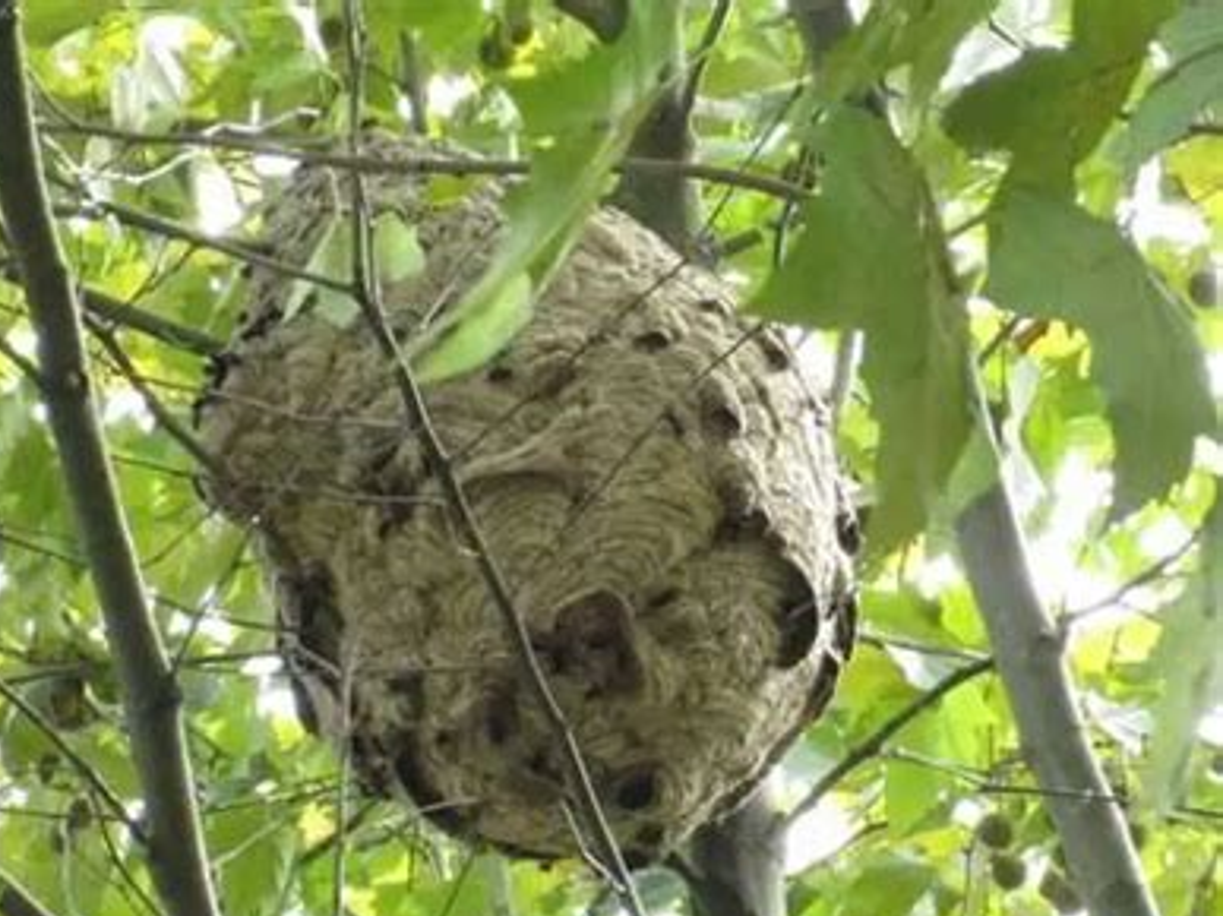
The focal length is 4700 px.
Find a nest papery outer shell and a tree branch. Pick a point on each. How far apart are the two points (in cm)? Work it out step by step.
Nest papery outer shell: at (567, 503), depth ≈ 344.8 cm
Tree branch: at (431, 165), depth ≈ 308.5 cm
Gap in the image plane ≈ 24.4 cm
Depth gap = 344.8 - 308.5 = 36.3 cm
Straight-line distance = √(gap in the image plane² + depth gap²) = √(24.4² + 36.3²) = 43.7 cm
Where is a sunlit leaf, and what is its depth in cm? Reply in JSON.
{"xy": [892, 311], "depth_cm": 212.0}
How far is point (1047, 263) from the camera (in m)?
2.161
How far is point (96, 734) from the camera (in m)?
4.386
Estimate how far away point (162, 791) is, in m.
3.317
